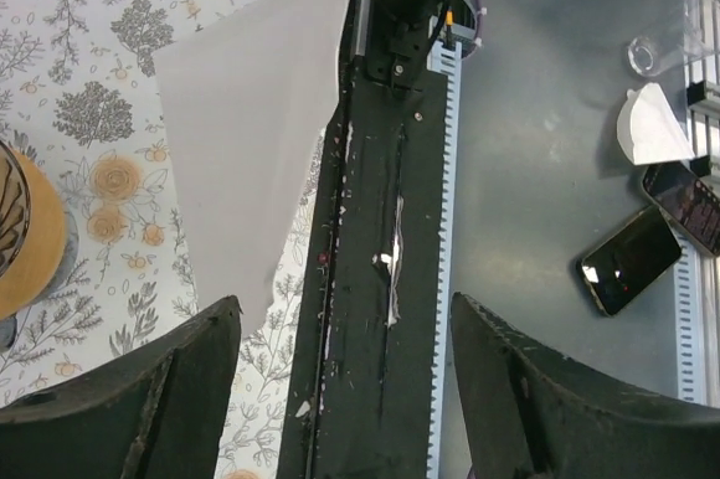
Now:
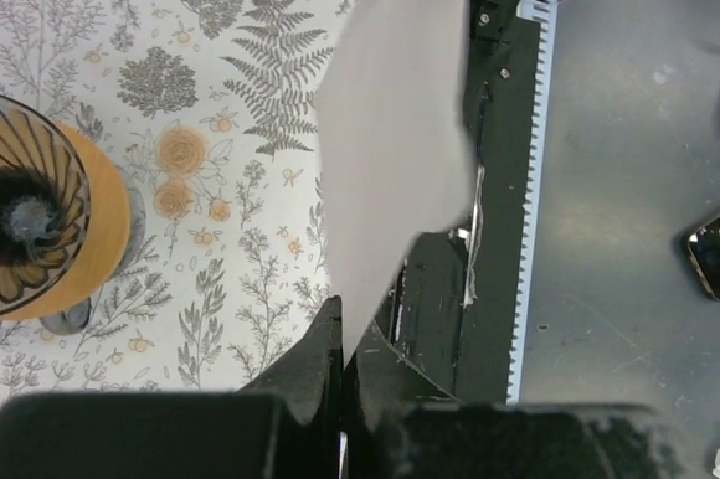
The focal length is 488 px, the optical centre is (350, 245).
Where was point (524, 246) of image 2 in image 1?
[441, 269]
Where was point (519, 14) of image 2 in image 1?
[429, 67]
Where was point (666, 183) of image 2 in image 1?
[560, 214]
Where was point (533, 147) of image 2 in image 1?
[445, 181]
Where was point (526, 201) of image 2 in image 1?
[442, 229]
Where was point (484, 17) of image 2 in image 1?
[399, 68]
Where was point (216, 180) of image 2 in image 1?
[150, 207]
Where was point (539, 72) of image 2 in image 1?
[448, 117]
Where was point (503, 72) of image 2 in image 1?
[417, 115]
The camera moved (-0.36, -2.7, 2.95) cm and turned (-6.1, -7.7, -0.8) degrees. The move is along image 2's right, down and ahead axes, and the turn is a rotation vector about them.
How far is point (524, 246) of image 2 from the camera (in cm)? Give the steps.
In image 1: (441, 269)
Lens distortion: small
With the camera's turn undone = (441, 269) rotated by (6.1, 7.7, 0.8) degrees = (511, 219)
Disparity in y = 219 − 246 = -27 px
Pixels from centre = 219 − 245 = -26 px
Depth = (focal length × move down − pixels from centre × move ahead) / disparity = (488 × (-2.7) − (-26) × 2.95) / (-27) = (-1317.6 − (-76.7)) / (-27) = -1240.9 / (-27) = 46.0 cm
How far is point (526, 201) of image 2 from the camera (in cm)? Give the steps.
In image 1: (442, 229)
Lens distortion: small
With the camera's turn undone = (442, 229) rotated by (6.1, 7.7, 0.8) degrees = (514, 177)
Disparity in y = 177 − 201 = -24 px
Pixels from centre = 177 − 245 = -68 px
Depth = (focal length × move down − pixels from centre × move ahead) / disparity = (488 × (-2.7) − (-68) × 2.95) / (-24) = (-1317.6 − (-200.6)) / (-24) = -1117 / (-24) = 46.5 cm
